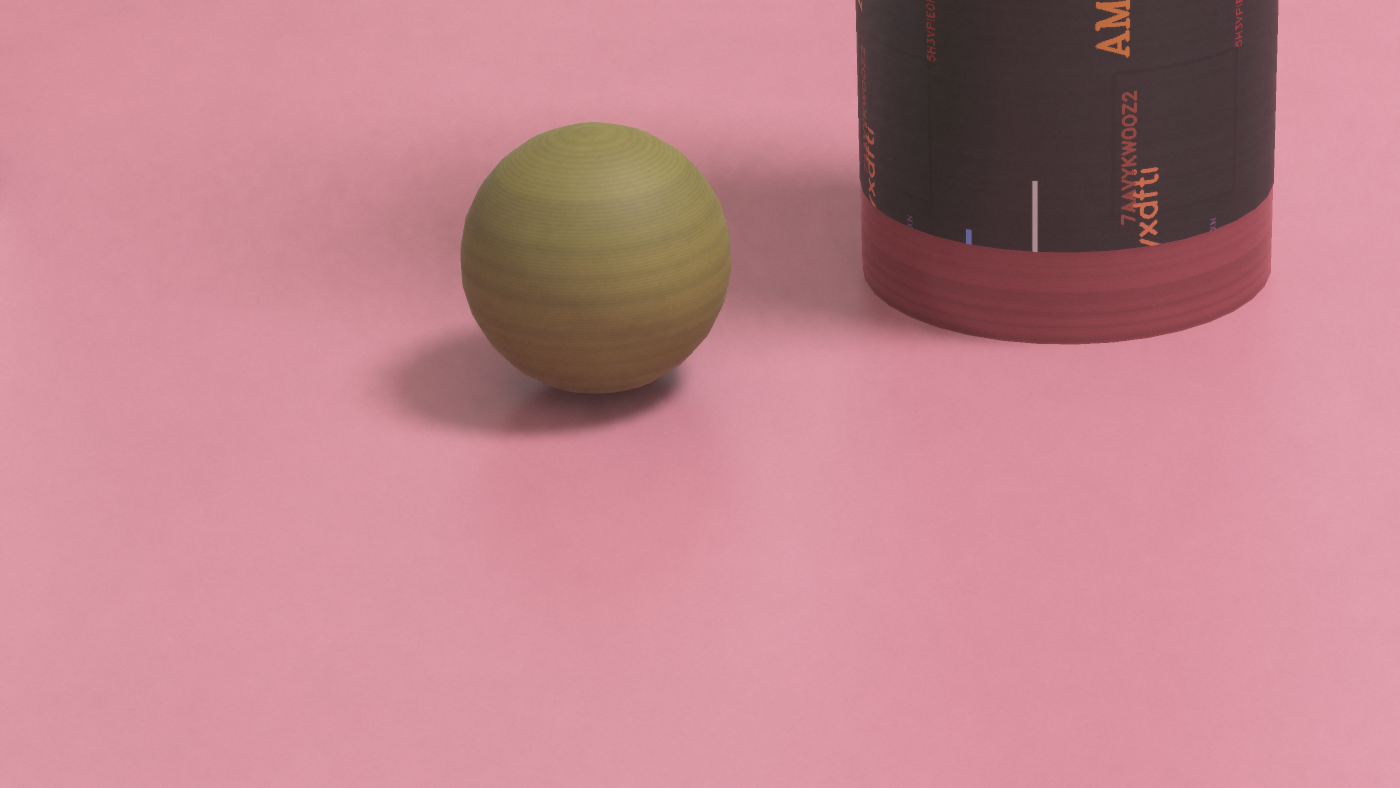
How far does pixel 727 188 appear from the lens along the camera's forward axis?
2.033ft

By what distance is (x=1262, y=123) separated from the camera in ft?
1.830

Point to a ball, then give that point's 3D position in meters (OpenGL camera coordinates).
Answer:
(595, 257), at (-0.015, 0.019, -0.521)

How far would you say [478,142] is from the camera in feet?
2.115

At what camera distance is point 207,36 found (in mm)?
704

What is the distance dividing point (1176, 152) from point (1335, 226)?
0.059 m

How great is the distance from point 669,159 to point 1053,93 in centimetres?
5.7

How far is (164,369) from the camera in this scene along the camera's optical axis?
1.836ft

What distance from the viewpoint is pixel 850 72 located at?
670mm

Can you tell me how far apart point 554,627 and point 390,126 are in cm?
19.6

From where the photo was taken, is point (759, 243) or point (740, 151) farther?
point (740, 151)

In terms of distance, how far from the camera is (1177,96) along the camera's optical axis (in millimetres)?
541

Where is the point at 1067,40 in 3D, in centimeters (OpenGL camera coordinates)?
(5.3, 5.1, -53.5)

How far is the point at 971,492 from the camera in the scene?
0.510 meters

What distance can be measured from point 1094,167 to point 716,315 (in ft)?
0.197

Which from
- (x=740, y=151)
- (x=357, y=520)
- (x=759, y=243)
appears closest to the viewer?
(x=357, y=520)

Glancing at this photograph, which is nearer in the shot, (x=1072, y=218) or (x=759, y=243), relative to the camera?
(x=1072, y=218)

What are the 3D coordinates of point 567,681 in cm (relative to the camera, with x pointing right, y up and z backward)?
(-1.7, -3.6, -46.5)
